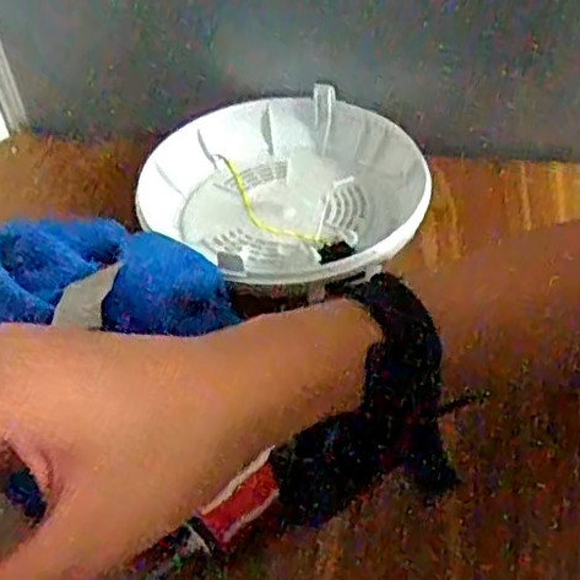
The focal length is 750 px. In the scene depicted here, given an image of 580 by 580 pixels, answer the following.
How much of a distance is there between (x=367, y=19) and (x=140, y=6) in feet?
0.671

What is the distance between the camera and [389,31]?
0.486m

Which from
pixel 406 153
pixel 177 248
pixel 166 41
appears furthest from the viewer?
pixel 166 41

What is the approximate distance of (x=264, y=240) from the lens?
0.526 meters

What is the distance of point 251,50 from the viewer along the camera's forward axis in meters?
0.590

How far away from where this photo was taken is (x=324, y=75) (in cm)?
57.7

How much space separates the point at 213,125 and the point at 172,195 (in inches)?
2.69

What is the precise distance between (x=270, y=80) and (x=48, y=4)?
19.0 centimetres

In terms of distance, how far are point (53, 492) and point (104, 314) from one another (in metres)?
0.164

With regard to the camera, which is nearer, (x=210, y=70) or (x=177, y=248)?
(x=177, y=248)

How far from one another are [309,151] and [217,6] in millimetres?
136

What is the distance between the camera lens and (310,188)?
24.52 inches

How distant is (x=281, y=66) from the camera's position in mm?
592

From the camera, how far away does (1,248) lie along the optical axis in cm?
45.7

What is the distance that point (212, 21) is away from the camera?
0.580 m

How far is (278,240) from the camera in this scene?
1.713ft

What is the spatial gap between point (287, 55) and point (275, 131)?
6.4cm

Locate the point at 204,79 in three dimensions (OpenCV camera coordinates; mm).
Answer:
(-74, -181, 642)

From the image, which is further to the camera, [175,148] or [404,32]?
[175,148]

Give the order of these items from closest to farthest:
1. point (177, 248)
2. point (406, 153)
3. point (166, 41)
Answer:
point (177, 248), point (406, 153), point (166, 41)

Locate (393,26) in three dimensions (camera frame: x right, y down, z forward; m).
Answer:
(0.066, -0.169, 0.478)

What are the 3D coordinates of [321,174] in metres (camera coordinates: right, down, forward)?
(0.027, -0.098, 0.637)

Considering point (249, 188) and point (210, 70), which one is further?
point (210, 70)
